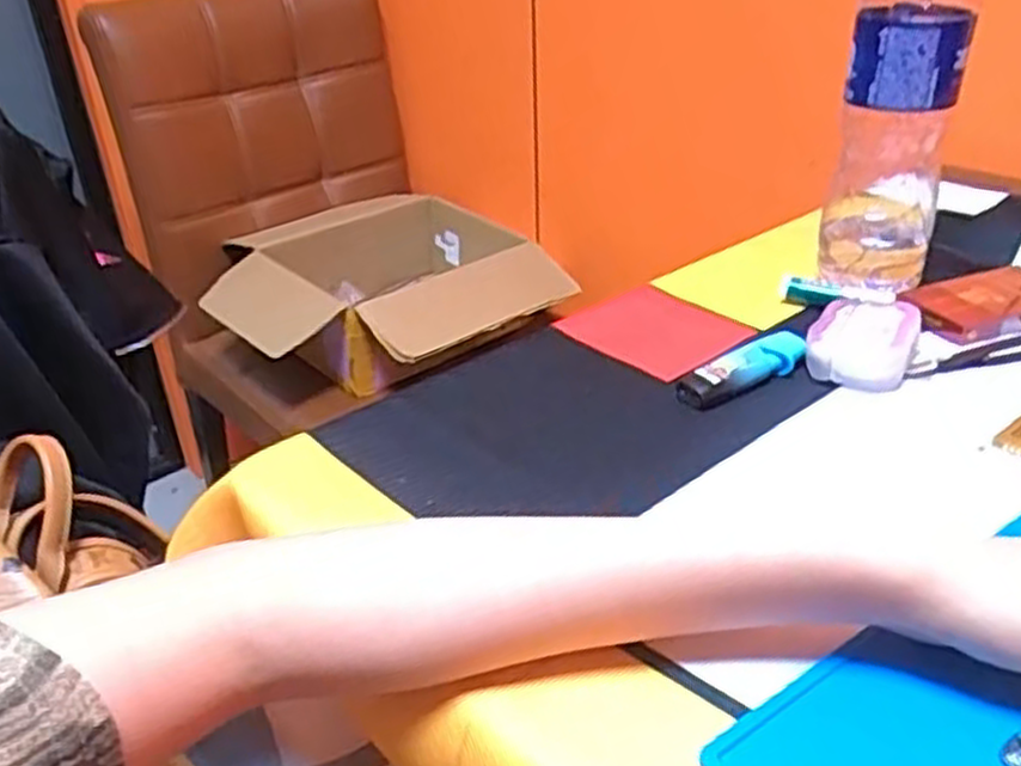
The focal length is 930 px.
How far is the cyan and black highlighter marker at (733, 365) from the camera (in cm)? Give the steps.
Edge pixels: (677, 396), (805, 342)
Actual size parallel to the image plane: about 7.5 cm
Size in pixels = sqrt((805 - 677)^2 + (396 - 342)^2) = 139 px
Distance = focal length * actual size / size in pixels = 930 * 7.5 / 139 = 50.2 cm
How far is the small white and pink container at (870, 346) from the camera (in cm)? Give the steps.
Edge pixels: (805, 343), (918, 343)
Actual size parallel to the image plane: about 6.1 cm
Size in pixels = 918 - 805 = 113 px
Distance = focal length * actual size / size in pixels = 930 * 6.1 / 113 = 50.2 cm
